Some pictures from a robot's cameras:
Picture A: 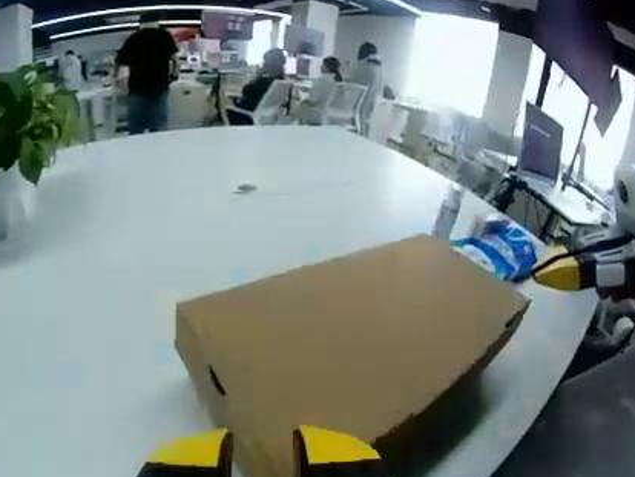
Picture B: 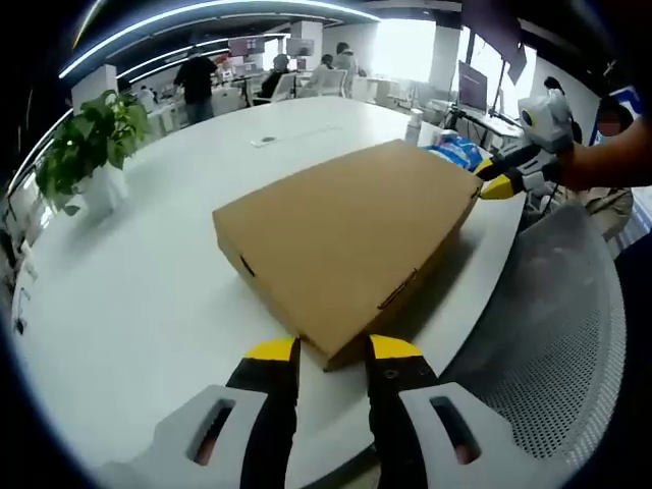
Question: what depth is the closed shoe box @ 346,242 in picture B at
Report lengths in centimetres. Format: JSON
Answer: {"estimate_cm": 14.9}

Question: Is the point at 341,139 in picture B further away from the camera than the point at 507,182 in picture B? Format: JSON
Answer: {"estimate": true}

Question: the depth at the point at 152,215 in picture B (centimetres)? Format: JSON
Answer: {"estimate_cm": 30.6}

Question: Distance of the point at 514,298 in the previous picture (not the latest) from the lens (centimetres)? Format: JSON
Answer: {"estimate_cm": 29.2}

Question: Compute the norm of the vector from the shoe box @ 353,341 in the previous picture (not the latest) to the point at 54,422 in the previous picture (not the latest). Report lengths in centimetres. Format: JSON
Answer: {"estimate_cm": 26.3}

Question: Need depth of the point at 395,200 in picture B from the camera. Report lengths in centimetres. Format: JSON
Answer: {"estimate_cm": 18.9}

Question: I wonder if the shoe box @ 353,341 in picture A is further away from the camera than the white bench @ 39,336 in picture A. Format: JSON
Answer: {"estimate": false}

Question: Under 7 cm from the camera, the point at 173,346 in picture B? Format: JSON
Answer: {"estimate": false}

